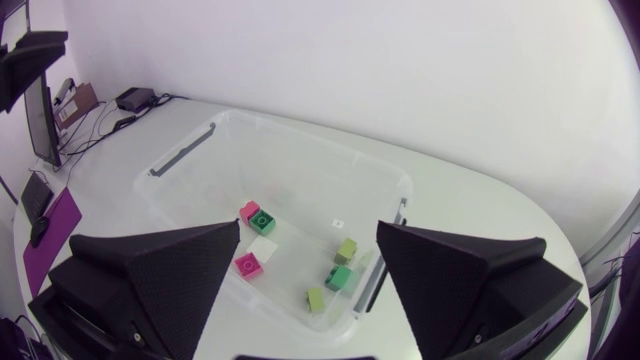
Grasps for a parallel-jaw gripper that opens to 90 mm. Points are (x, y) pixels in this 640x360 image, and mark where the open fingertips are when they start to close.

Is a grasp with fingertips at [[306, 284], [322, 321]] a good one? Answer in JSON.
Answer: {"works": true}

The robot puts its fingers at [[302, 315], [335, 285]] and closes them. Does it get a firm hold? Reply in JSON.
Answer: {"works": false, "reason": "blocked"}

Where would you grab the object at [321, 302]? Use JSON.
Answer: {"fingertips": [[301, 305], [329, 299]]}

